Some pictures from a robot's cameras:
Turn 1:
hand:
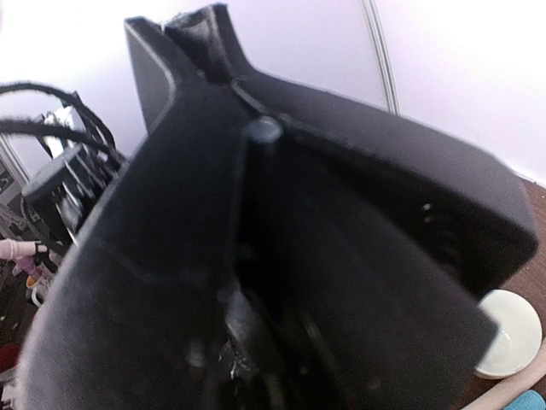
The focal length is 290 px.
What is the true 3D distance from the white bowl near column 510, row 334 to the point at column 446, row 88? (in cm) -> Close to 59.3 centimetres.
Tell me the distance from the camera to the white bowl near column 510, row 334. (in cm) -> Depth: 26.2 centimetres.
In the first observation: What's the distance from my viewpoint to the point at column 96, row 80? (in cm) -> Roughly 52.1 centimetres from the viewpoint.
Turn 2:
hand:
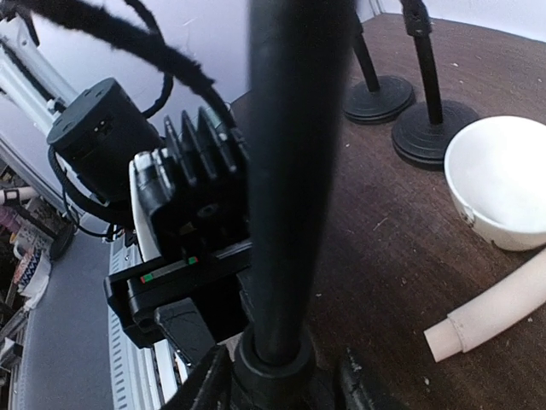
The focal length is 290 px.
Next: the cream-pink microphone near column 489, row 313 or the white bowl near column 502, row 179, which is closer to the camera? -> Closer: the cream-pink microphone
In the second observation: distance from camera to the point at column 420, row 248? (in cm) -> Estimated at 22.8 centimetres.
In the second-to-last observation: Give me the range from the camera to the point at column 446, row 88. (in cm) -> 61.3 centimetres.
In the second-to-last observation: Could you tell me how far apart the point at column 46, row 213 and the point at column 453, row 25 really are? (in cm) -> approx 76.5 centimetres
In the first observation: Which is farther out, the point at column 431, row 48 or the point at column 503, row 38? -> It would be the point at column 431, row 48.
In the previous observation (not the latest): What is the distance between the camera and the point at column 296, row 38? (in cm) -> Estimated at 65.8 centimetres.
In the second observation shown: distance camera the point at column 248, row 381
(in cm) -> The camera is 6.5 centimetres from the point at column 248, row 381.
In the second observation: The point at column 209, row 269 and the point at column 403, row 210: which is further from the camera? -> My answer is the point at column 403, row 210.
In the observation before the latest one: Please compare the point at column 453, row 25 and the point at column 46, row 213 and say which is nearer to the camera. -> It's the point at column 46, row 213.
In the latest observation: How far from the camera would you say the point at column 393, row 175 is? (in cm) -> I'd estimate 29.1 centimetres.
